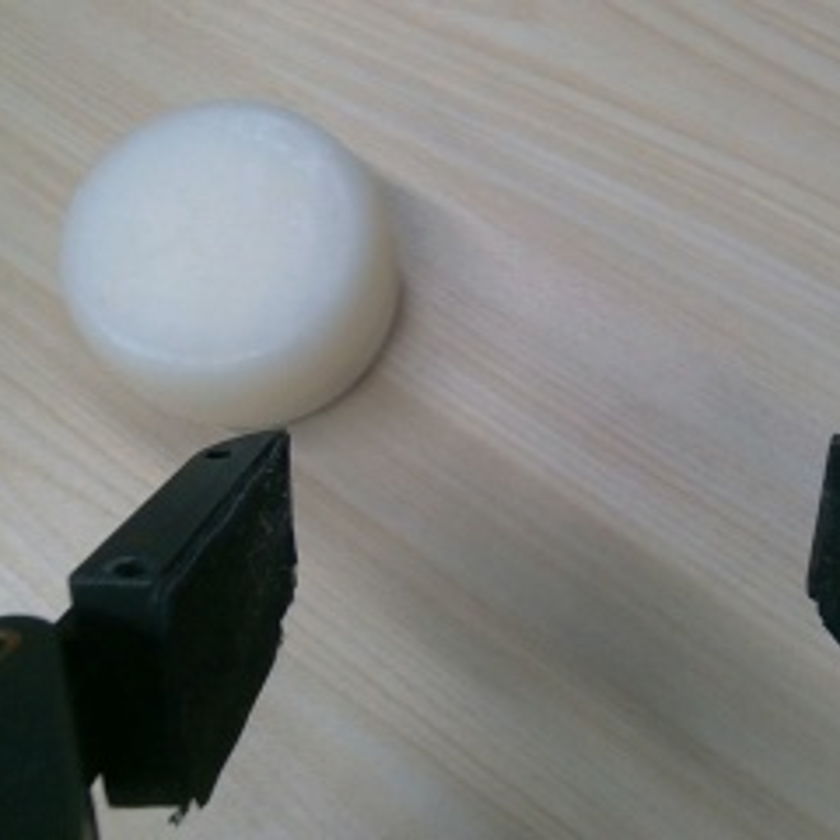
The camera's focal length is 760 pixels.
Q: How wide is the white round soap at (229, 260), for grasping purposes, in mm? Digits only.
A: 67
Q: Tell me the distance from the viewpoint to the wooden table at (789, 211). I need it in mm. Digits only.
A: 179
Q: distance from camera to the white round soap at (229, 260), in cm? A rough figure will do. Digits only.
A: 14
